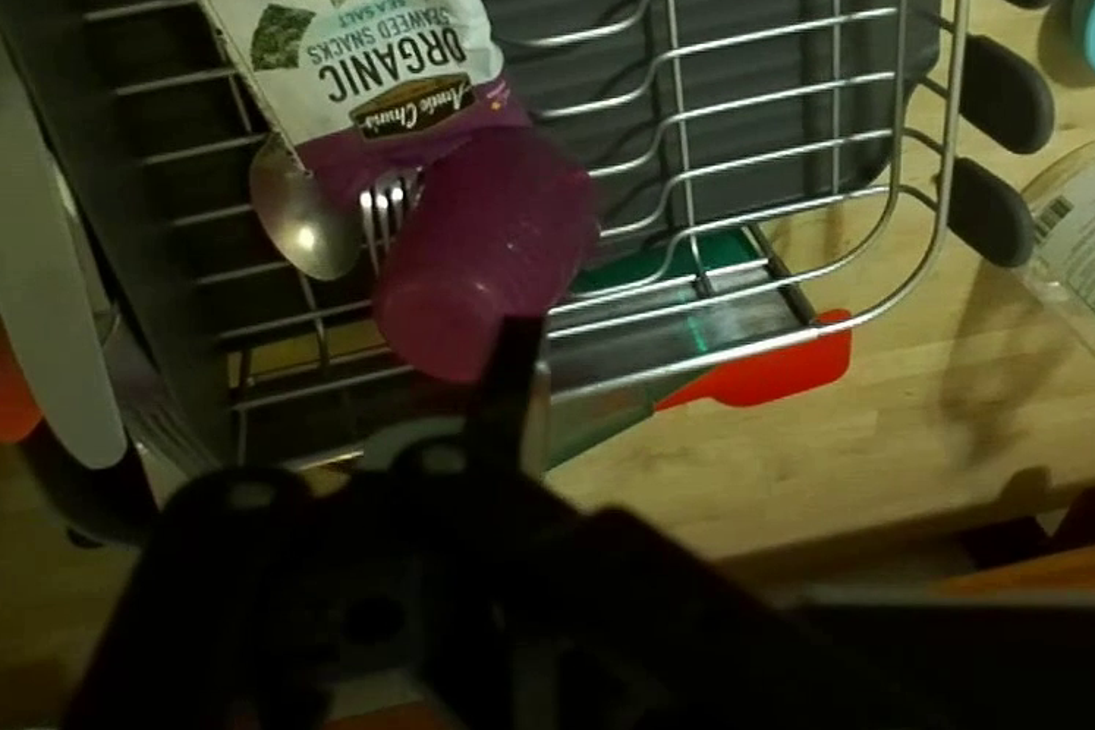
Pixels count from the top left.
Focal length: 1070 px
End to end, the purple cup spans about 10.0 cm.
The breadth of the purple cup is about 6.3 cm.
